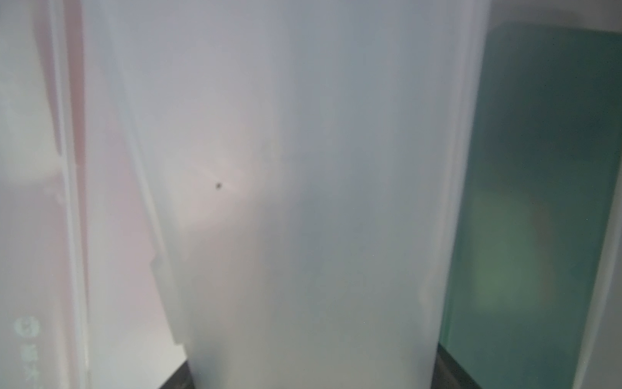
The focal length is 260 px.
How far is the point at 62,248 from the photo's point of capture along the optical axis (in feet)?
0.38

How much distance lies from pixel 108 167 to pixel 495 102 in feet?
0.50

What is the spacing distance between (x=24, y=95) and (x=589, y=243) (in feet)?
0.77

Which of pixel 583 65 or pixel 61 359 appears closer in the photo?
pixel 583 65

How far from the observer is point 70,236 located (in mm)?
116

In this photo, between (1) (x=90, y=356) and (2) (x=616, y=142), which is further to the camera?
(1) (x=90, y=356)

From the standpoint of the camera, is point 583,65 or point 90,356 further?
point 90,356

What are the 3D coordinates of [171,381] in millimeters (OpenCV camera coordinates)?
(-39, 49, 74)

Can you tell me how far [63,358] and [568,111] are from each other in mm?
238

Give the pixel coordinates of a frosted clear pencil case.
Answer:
(309,154)

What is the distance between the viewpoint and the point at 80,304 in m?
0.12

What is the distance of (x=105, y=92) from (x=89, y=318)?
9.4cm

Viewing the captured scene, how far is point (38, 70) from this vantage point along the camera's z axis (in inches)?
4.19

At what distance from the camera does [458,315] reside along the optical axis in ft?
0.34

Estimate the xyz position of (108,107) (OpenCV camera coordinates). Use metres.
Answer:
(-0.077, -0.031, 0.102)

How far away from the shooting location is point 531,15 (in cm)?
9.3

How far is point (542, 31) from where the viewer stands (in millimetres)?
92

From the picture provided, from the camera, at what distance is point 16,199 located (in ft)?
0.37
